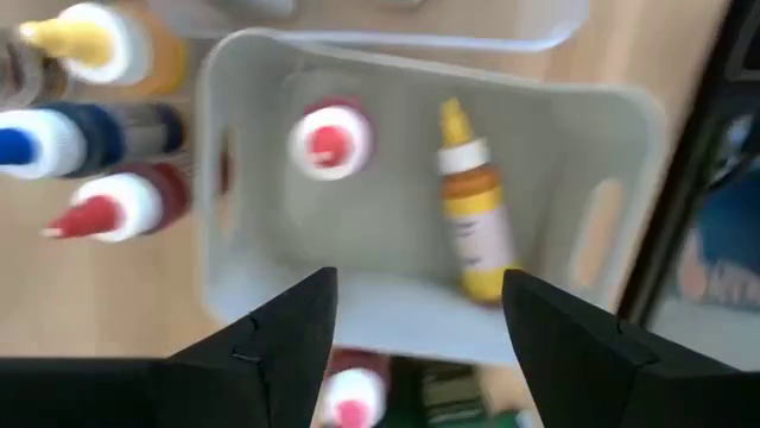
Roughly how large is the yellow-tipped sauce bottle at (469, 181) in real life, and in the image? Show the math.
True size ≈ 12.3 cm
Endpoints: (452, 99), (495, 302)
Apparent size = √((495 − 452)² + (302 − 99)²) = 208 px
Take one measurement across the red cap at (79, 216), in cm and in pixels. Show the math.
True size ≈ 1.3 cm
Endpoints: (77, 204), (84, 236)
Apparent size = √((84 − 77)² + (236 − 204)²) = 33 px
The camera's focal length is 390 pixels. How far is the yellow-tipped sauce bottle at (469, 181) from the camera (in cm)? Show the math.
Depth = focal length × true size / apparent size = 390 × 12.3 / 208 = 23.1 cm
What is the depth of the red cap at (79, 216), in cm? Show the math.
Depth = focal length × true size / apparent size = 390 × 1.3 / 33 = 15.4 cm
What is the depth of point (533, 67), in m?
0.232
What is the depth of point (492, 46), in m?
0.223
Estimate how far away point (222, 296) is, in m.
0.193
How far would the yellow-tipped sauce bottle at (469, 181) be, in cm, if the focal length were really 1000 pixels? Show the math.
Depth = focal length × true size / apparent size = 1000 × 12.3 / 208 = 59.1 cm
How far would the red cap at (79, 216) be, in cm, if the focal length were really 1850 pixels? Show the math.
Depth = focal length × true size / apparent size = 1850 × 1.3 / 33 = 72.9 cm
